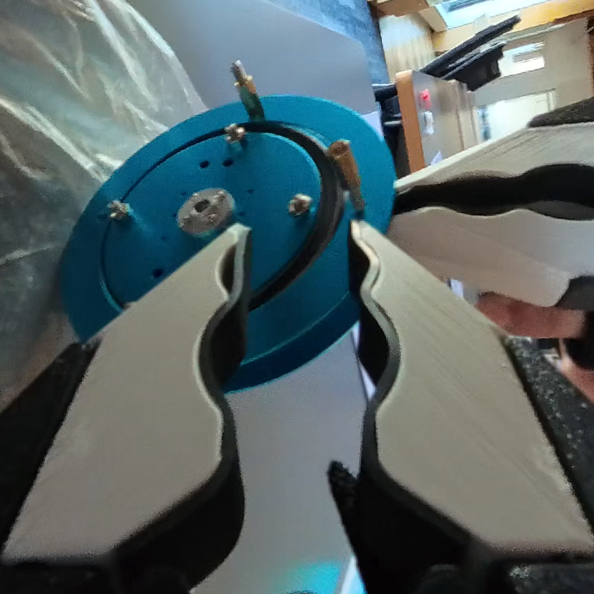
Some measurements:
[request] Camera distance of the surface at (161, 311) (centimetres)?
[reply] 10.2 cm
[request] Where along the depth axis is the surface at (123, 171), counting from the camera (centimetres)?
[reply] 21.1 cm
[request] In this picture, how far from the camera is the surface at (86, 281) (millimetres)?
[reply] 185 mm
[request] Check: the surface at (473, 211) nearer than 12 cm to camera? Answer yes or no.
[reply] no
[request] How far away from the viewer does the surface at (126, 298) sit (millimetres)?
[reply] 173 mm
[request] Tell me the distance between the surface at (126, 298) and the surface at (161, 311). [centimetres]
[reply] 7.6 cm
